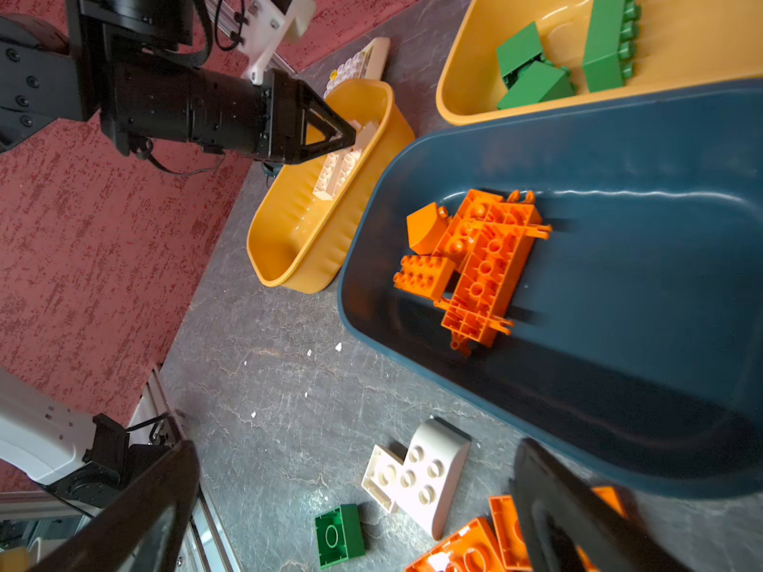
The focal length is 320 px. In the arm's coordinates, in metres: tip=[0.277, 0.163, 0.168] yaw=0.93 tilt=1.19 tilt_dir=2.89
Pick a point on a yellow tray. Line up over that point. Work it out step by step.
Yellow tray: pixel (704, 40)
Spot straight below the gripper: (528, 483)
Error right in the image ≈ 0.171 m
Error up in the image ≈ 0.220 m
Image right, in the arm's axes = (cos(yaw), sin(yaw)) = (cos(0.93), sin(0.93)) = (0.598, 0.802)
Image up, in the arm's axes = (-sin(yaw), cos(yaw)) = (-0.802, 0.598)
Move = error right × image right + error up × image up = 0.171 × (0.598, 0.802) + 0.220 × (-0.802, 0.598) = (-0.074, 0.269) m
New position = tip + move = (0.277, 0.163) + (-0.074, 0.269) = (0.203, 0.432) m
Distance to move = √((-0.074)² + 0.269²) = 0.279 m
Lined up before moving (within 0.02 m)? 0.279 ≥ 0.02, so no
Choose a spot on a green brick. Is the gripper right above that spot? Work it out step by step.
Green brick: pixel (341, 545)
Spot straight below the gripper: (528, 483)
Error right in the image ≈ -0.145 m
Error up in the image ≈ -0.036 m
Image right, in the arm's axes = (cos(yaw), sin(yaw)) = (cos(0.93), sin(0.93)) = (0.598, 0.802)
Image up, in the arm's axes = (-sin(yaw), cos(yaw)) = (-0.802, 0.598)
Move = error right × image right + error up × image up = -0.145 × (0.598, 0.802) + (-0.036) × (-0.802, 0.598) = (-0.058, -0.138) m
New position = tip + move = (0.277, 0.163) + (-0.058, -0.138) = (0.219, 0.025) m
Distance to move = √((-0.058)² + (-0.138)²) = 0.150 m
Lined up (within 0.02 m)? 0.150 ≥ 0.02, so no
